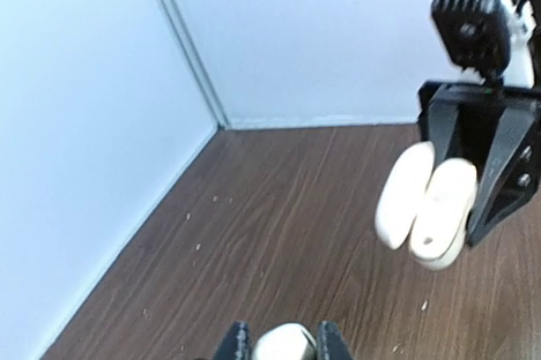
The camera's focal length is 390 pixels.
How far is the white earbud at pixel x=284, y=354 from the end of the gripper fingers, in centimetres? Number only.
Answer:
0.9
